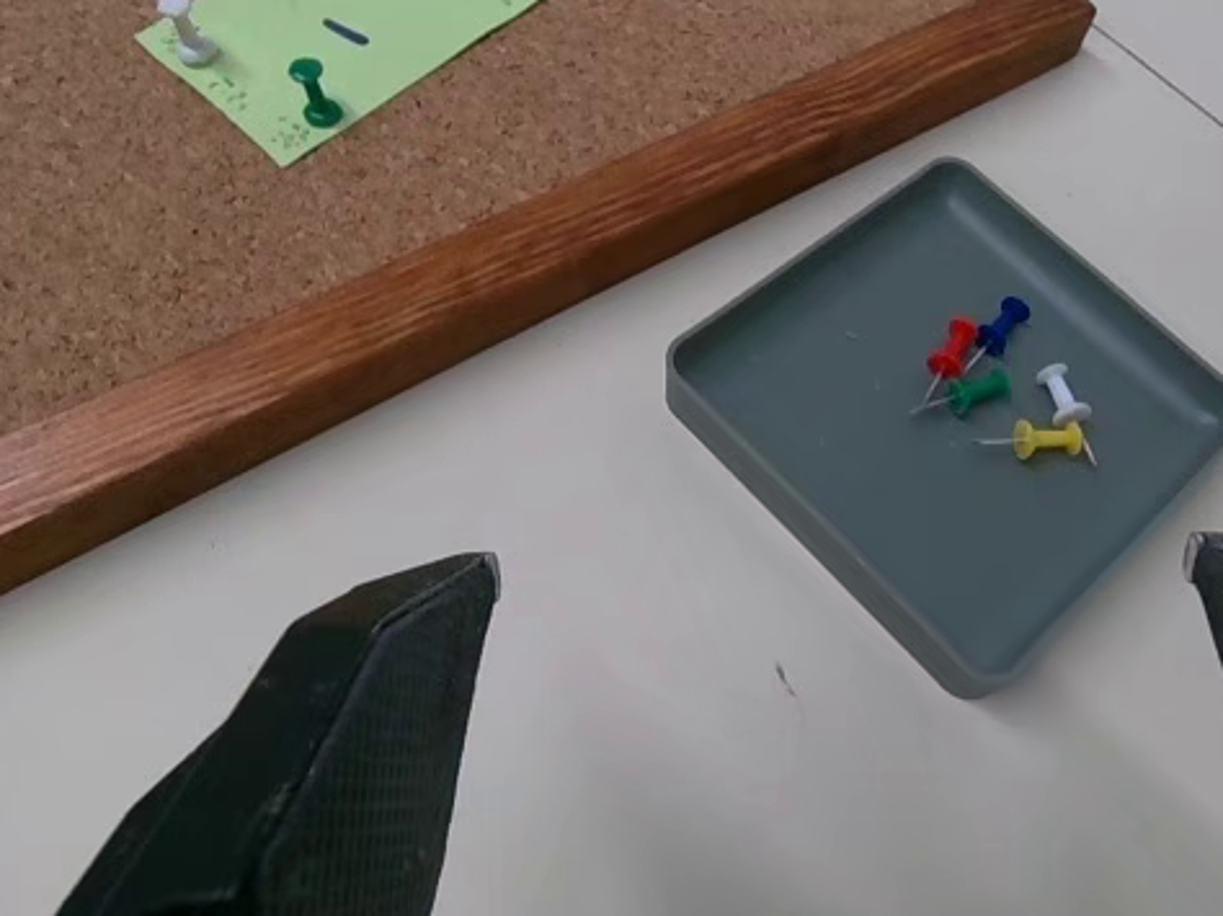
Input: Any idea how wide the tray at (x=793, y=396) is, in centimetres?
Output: 9.2
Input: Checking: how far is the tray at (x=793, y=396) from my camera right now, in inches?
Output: 8.4
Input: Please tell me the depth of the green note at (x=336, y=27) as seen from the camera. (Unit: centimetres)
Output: 22.7
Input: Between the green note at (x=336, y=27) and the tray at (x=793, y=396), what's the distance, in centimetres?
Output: 13.4
